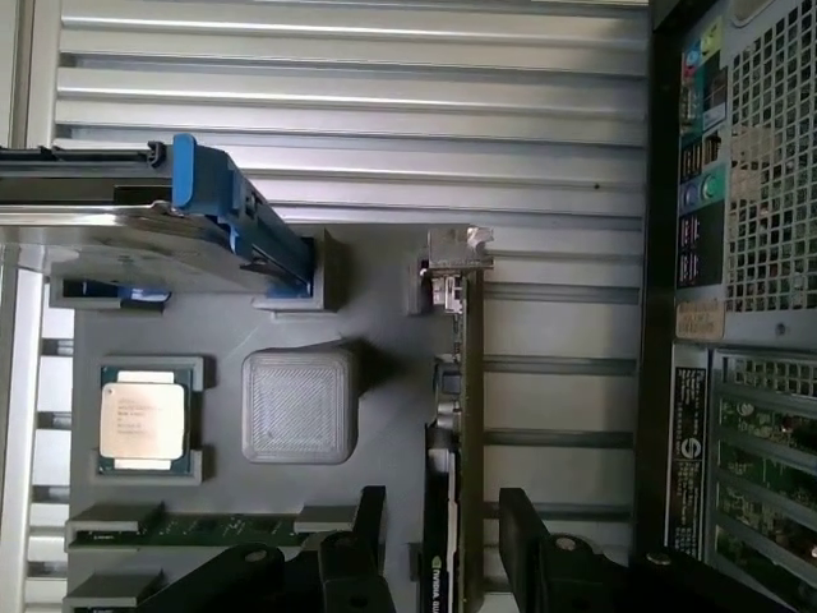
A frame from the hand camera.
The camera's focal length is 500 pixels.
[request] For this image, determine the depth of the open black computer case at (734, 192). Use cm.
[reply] About 21.0 cm
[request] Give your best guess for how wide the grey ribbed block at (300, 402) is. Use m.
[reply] About 0.029 m
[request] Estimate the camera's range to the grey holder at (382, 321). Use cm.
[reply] About 26.5 cm
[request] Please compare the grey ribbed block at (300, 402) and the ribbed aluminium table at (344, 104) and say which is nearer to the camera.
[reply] The grey ribbed block
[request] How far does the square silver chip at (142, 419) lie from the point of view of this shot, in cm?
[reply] About 24.6 cm
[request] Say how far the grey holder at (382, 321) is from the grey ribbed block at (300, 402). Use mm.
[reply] About 143 mm
